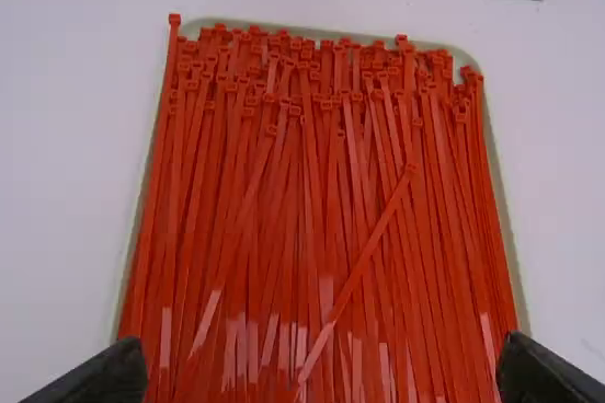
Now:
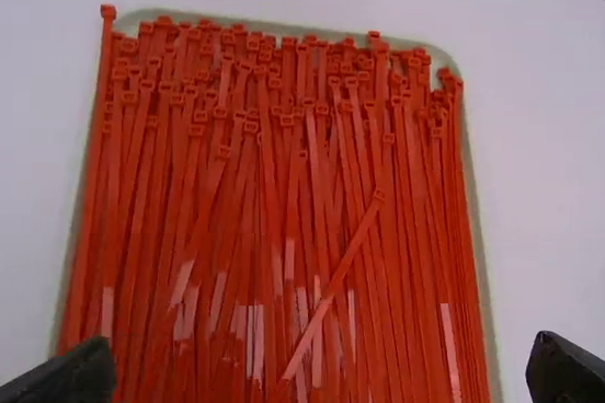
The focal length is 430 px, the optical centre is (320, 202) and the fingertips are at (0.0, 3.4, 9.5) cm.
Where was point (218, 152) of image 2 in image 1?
[266, 130]
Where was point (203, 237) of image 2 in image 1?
[252, 205]
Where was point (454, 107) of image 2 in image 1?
[476, 99]
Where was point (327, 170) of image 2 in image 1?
[362, 148]
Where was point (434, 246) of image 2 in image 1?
[463, 218]
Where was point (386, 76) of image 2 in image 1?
[413, 71]
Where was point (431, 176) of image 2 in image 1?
[457, 156]
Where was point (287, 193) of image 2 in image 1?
[327, 167]
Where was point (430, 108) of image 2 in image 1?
[454, 99]
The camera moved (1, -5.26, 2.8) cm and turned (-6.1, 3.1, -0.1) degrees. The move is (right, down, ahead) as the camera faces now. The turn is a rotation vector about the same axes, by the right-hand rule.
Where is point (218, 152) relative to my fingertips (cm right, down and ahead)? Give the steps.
Same point in image 1: (266, 130)
Lens distortion: small
Without the rotation = (266, 130) rotated by (6.1, -3.1, 0.1) degrees = (241, 81)
Shift in y = 81 − 152 = -71 px
Pixels from centre = 81 − 202 = -121 px
Depth = (focal length × move down − pixels from centre × move ahead) / shift = (430 × (-5.26) − (-121) × 2.8) / (-71) = (-2261.8 − (-338.8)) / (-71) = -1923 / (-71) = 27.1 cm
Right of the camera = (x − centre x) × depth / focal length = (218 − 320) × 27.1 / 430 = -6.4 cm
Down from the camera = (y − centre y) × depth / focal length = (152 − 202) × 27.1 / 430 = -3.2 cm
Offset = (right, down, depth) − fingertips = (-6.4, -3.2, 27.1) − (0.0, 3.4, 9.5) = (-6.4, -6.6, 17.6) cm
Between the fingers? no
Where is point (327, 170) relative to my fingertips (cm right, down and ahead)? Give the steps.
Same point in image 1: (362, 148)
Lens distortion: small
Without the rotation = (362, 148) rotated by (6.1, -3.1, 0.1) degrees = (339, 101)
Shift in y = 101 − 170 = -69 px
Pixels from centre = 101 − 202 = -101 px
Depth = (focal length × move down − pixels from centre × move ahead) / shift = (430 × (-5.26) − (-101) × 2.8) / (-69) = (-2261.8 − (-282.8)) / (-69) = -1979 / (-69) = 28.7 cm
Right of the camera = (x − centre x) × depth / focal length = (327 − 320) × 28.7 / 430 = 0.5 cm
Down from the camera = (y − centre y) × depth / focal length = (170 − 202) × 28.7 / 430 = -2.1 cm
Offset = (right, down, depth) − fingertips = (0.5, -2.1, 28.7) − (0.0, 3.4, 9.5) = (0.5, -5.5, 19.2) cm
Between the fingers? no
